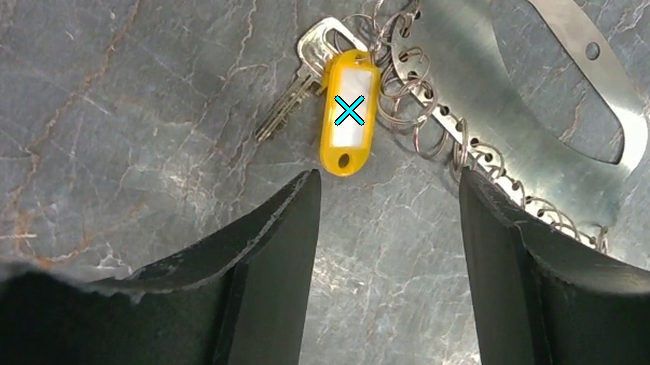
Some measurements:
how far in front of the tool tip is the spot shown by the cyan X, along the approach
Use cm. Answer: 3.5 cm
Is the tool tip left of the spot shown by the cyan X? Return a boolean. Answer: False
